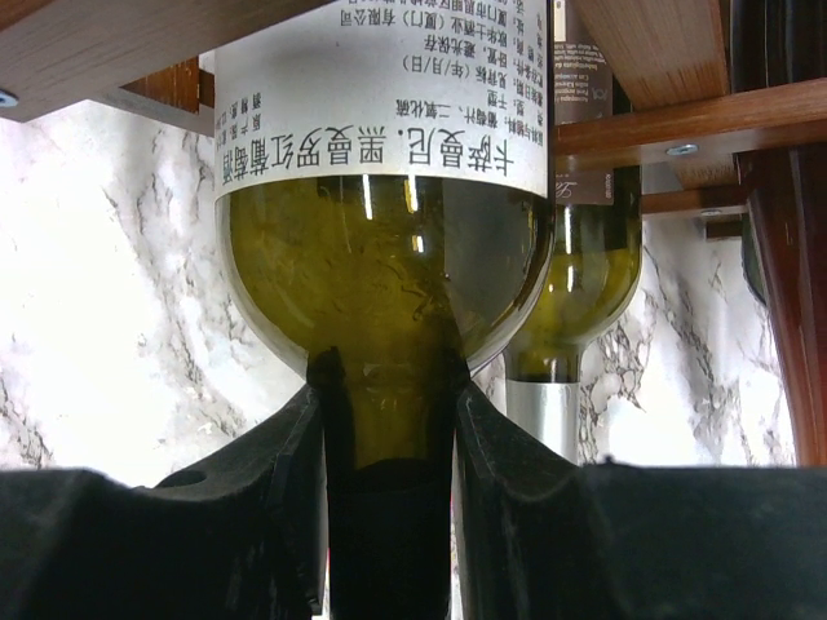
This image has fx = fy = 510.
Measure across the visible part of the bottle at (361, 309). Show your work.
Actual span ≈ 6.1 cm
Endpoints: (239, 309), (529, 309)
Span in pixels = 529 − 239 = 290 px
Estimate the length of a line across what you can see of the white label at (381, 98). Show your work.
Actual span ≈ 6.2 cm
Endpoints: (216, 98), (545, 98)
Span in pixels = 545 − 216 = 329 px
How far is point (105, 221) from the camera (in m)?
0.238
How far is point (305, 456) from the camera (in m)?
0.094
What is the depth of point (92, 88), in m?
0.090
